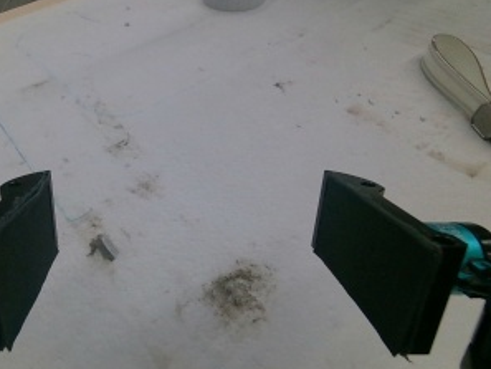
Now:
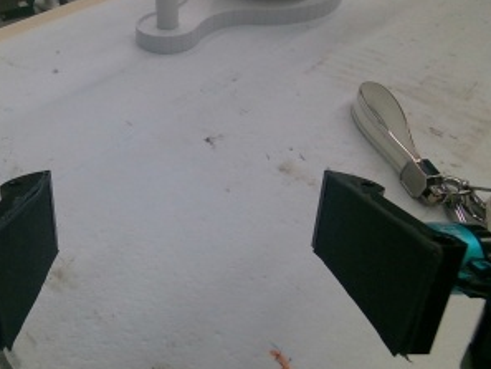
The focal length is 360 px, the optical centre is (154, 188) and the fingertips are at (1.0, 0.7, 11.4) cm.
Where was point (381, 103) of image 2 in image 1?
[454, 52]
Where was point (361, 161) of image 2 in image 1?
[430, 107]
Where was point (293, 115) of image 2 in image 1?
[361, 66]
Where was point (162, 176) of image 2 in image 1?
[235, 113]
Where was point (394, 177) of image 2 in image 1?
[464, 122]
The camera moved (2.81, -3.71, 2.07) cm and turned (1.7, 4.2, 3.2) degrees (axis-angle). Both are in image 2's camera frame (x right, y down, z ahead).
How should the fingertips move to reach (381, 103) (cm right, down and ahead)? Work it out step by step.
Match in image 1: (454, 52)
Lens distortion: small
Corrected for the turn = (454, 52) rotated by (-1.7, -4.2, -3.2) degrees = (402, 56)
Disparity in y = 56 - 103 = -47 px
Pixels from centre = 56 - 188 = -132 px
Depth = (focal length * move down - pixels from centre * move ahead) / disparity = (360 * (-3.71) - (-132) * 2.07) / (-47) = (-1335.6 - (-273.24)) / (-47) = -1062.36 / (-47) = 22.6 cm
Right of the camera ≈ 14.4 cm
Down from the camera ≈ -5.5 cm
From the fingertips = (right, down, depth) - fingertips = (14.4, -5.5, 22.6) - (1.0, 0.7, 11.4) = (13.4, -6.2, 11.2) cm
Between the fingers? no
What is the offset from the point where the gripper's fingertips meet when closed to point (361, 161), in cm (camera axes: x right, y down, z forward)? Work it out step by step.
Match in image 1: (430, 107)
Lens distortion: small
Corrected for the turn = (430, 107) rotated by (-1.7, -4.2, -3.2) degrees = (384, 108)
Disparity in y = 108 - 161 = -53 px
Pixels from centre = 108 - 188 = -80 px
Depth = (focal length * move down - pixels from centre * move ahead) / disparity = (360 * (-3.71) - (-80) * 2.07) / (-53) = (-1335.6 - (-165.6)) / (-53) = -1170 / (-53) = 22.1 cm
Right of the camera = (x - centre x) * depth / focal length = (361 - 154) * 22.1 / 360 = 12.7 cm
Down from the camera = (y - centre y) * depth / focal length = (161 - 188) * 22.1 / 360 = -1.7 cm
From the fingertips = (right, down, depth) - fingertips = (12.7, -1.7, 22.1) - (1.0, 0.7, 11.4) = (11.7, -2.4, 10.7) cm
Between the fingers? no
